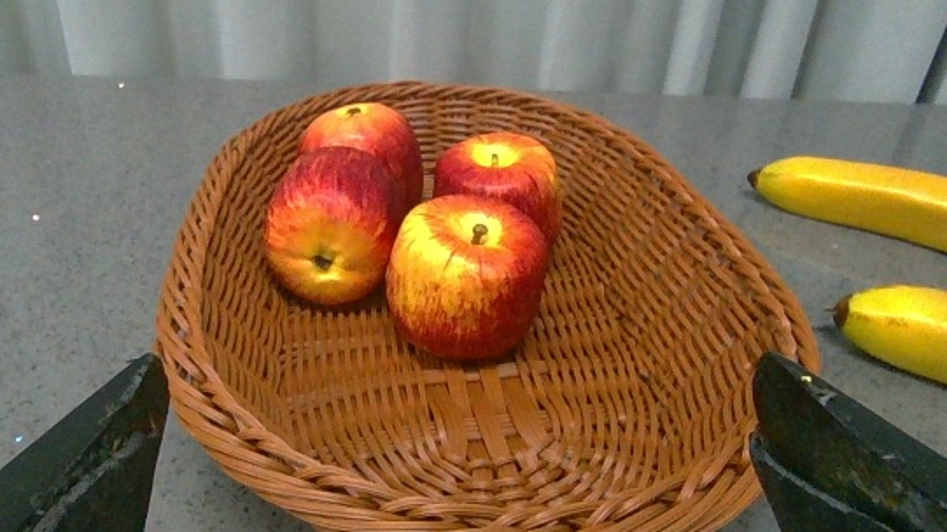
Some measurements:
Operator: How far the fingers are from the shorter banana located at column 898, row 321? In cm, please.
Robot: About 31.5 centimeters from the shorter banana located at column 898, row 321.
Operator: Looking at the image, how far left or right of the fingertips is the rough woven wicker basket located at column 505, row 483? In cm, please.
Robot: I'd say 3.4 centimeters right.
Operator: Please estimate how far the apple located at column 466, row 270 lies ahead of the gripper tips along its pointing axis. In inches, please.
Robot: It's 6.0 inches.
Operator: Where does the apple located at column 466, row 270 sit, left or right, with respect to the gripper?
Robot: My answer: right.
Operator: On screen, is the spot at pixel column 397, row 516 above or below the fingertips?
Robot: The spot at pixel column 397, row 516 appears below the fingertips in the image.
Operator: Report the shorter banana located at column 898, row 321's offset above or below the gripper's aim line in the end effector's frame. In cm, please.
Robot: The up/down move of the end effector in its own frame that lines it up with the shorter banana located at column 898, row 321 is 13.1 centimeters down.
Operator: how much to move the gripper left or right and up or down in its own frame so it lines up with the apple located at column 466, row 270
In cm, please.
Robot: To center the apple located at column 466, row 270 on the tool axis, the gripper moves 2.3 centimeters right and 8.6 centimeters down.
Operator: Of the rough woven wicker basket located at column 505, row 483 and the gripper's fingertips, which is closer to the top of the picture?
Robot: The gripper's fingertips are nearer the top of the picture than the rough woven wicker basket located at column 505, row 483.
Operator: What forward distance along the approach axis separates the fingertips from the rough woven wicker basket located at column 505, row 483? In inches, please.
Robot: Roughly 3.6 inches.
